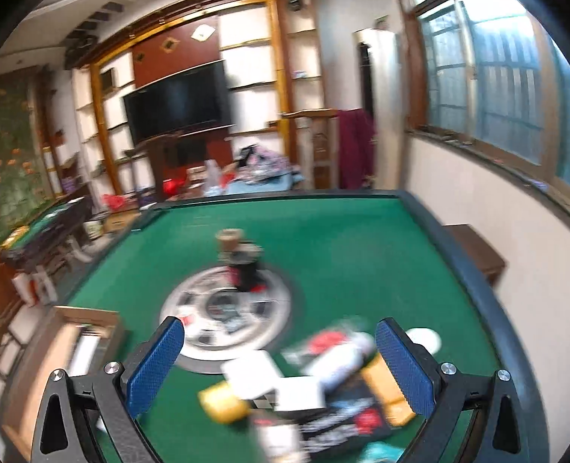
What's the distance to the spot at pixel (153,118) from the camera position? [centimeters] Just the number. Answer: 187.4
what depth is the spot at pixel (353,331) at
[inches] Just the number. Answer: 9.9
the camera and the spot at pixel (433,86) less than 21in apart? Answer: Nope
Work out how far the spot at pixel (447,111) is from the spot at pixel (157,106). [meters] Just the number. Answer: 2.593
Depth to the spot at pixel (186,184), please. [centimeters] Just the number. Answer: 223.5
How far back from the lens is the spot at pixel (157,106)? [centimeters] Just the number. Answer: 181.2
